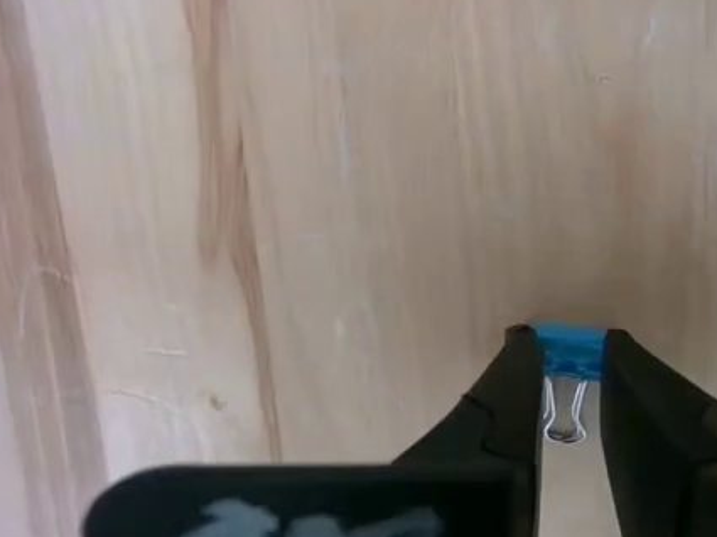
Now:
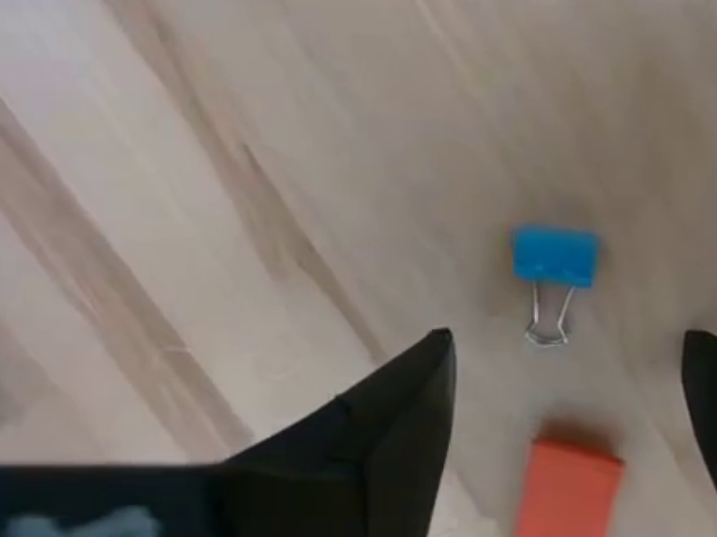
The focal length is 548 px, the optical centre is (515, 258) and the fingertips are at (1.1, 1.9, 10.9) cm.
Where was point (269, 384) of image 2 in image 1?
[142, 352]
